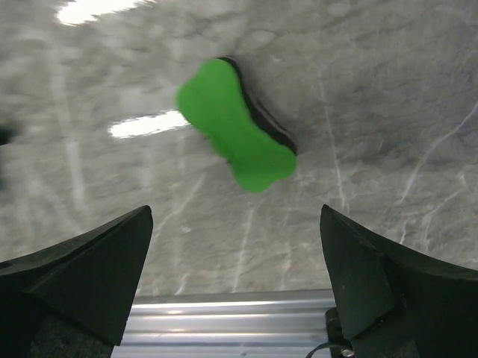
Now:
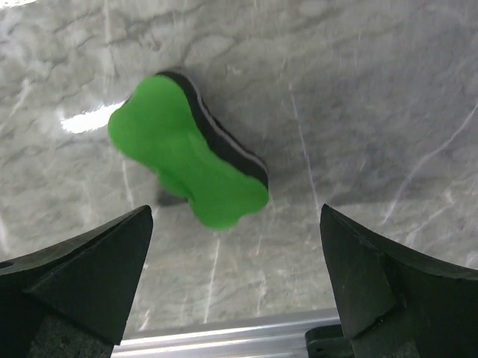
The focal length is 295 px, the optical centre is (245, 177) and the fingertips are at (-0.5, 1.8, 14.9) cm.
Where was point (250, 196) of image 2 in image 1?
[281, 168]
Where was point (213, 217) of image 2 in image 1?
[250, 184]
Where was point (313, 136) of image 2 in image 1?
[337, 116]
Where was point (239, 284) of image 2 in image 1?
[267, 255]
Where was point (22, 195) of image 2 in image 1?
[99, 159]
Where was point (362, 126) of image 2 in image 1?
[380, 109]
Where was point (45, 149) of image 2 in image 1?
[123, 120]
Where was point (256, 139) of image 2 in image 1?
[289, 117]
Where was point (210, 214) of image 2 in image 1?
[247, 181]
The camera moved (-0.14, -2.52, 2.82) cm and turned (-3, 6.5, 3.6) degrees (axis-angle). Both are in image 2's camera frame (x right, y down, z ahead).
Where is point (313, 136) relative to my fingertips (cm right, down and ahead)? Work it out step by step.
In image 1: (337, 116)
Lens distortion: small
Corrected for the turn = (337, 116) rotated by (3, -6.5, -3.6) degrees = (298, 97)
Shift in y = 97 - 136 = -39 px
Pixels from centre = 97 - 177 = -80 px
Depth = (focal length · move down - pixels from centre · move ahead) / shift = (295 · (-2.52) - (-80) · 2.82) / (-39) = (-743.4 - (-225.6)) / (-39) = -517.8 / (-39) = 13.3 cm
Right of the camera = (x - centre x) · depth / focal length = (313 - 245) · 13.3 / 295 = 3.1 cm
Down from the camera = (y - centre y) · depth / focal length = (136 - 177) · 13.3 / 295 = -1.8 cm
Offset = (right, down, depth) - fingertips = (3.1, -1.8, 13.3) - (-0.5, 1.8, 14.9) = (3.6, -3.6, -1.6) cm
Between the fingers? no
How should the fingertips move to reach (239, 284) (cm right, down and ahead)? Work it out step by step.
In image 1: (267, 255)
Lens distortion: small
Corrected for the turn = (267, 255) rotated by (3, -6.5, -3.6) degrees = (238, 238)
Shift in y = 238 - 284 = -46 px
Pixels from centre = 238 - 177 = 61 px
Depth = (focal length · move down - pixels from centre · move ahead) / shift = (295 · (-2.52) - 61 · 2.82) / (-46) = (-743.4 - 172.02) / (-46) = -915.42 / (-46) = 19.9 cm
Right of the camera = (x - centre x) · depth / focal length = (239 - 245) · 19.9 / 295 = -0.4 cm
Down from the camera = (y - centre y) · depth / focal length = (284 - 177) · 19.9 / 295 = 7.2 cm
Offset = (right, down, depth) - fingertips = (-0.4, 7.2, 19.9) - (-0.5, 1.8, 14.9) = (0.1, 5.4, 5.0) cm
Between the fingers? no
